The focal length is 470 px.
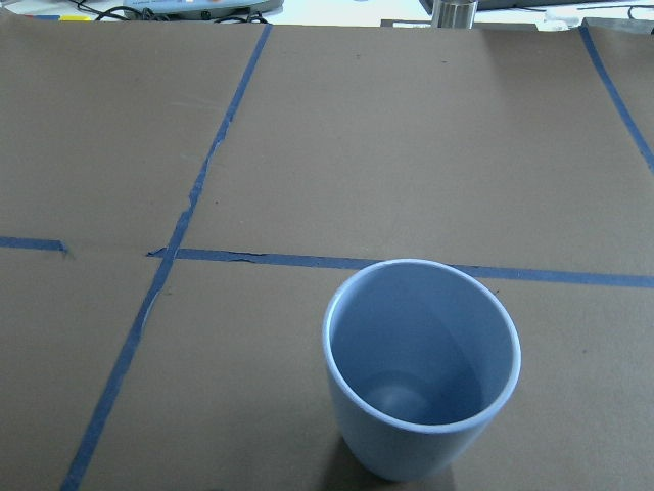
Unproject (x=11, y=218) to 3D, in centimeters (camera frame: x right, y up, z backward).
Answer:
(-26.0, 2.1, -38.7)

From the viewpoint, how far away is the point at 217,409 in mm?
277

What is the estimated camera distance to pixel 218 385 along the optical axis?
287 millimetres

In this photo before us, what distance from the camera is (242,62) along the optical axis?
1.825 ft

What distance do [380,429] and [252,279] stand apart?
189 millimetres

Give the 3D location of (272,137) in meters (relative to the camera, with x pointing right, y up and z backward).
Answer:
(-0.054, 0.103, -0.457)

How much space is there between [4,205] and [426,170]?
36.4cm

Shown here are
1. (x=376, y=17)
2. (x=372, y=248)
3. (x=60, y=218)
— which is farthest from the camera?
(x=376, y=17)

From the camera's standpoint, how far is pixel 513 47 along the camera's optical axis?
1.875ft

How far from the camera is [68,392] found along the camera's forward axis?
0.285m

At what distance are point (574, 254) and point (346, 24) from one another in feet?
2.157

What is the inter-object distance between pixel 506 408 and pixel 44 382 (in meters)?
0.279

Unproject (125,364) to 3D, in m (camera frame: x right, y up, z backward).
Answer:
(-0.128, -0.076, -0.298)

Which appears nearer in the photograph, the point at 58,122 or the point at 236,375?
the point at 236,375

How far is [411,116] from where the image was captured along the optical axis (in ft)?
1.567

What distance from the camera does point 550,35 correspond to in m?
0.588

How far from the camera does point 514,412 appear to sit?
274 millimetres

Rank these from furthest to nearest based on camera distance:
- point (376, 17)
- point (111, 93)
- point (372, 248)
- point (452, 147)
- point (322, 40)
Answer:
point (376, 17) → point (322, 40) → point (111, 93) → point (452, 147) → point (372, 248)

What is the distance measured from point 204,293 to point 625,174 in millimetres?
370

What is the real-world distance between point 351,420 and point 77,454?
0.170 m

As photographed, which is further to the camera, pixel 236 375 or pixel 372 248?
pixel 372 248

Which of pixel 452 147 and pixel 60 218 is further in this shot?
pixel 452 147

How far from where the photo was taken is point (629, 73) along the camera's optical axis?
1.730ft
